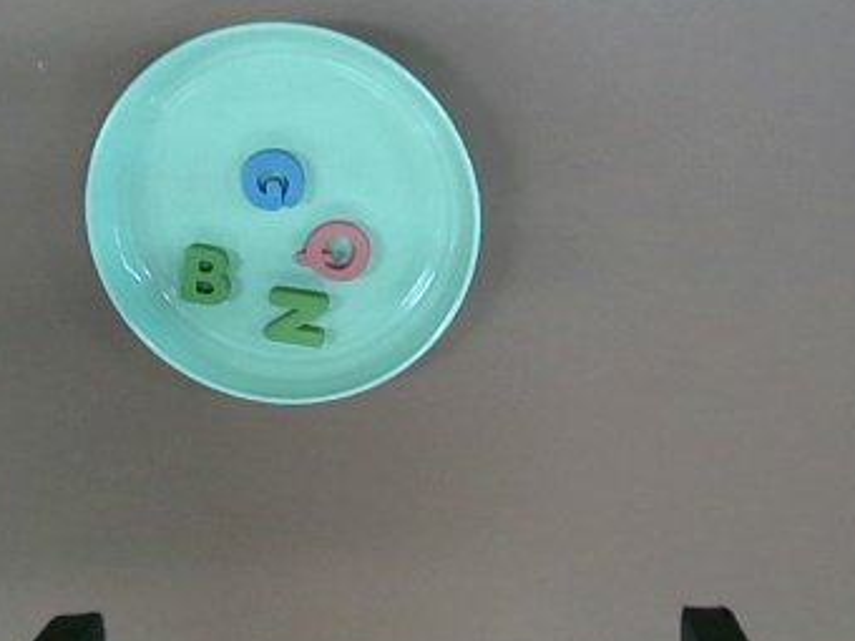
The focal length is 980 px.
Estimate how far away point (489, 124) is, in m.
0.502
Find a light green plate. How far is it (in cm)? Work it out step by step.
Pixel: (197, 237)
Opposite edges: (142, 73), (423, 354)
Span in the image = √((423 − 142)² + (354 − 73)²) = 397 px
Physical span ≈ 19.9 cm
Depth = focal length × physical span / span in the image = 980 × 19.9 / 397 = 49.1 cm
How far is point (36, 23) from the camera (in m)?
0.484
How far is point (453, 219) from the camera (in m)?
0.506
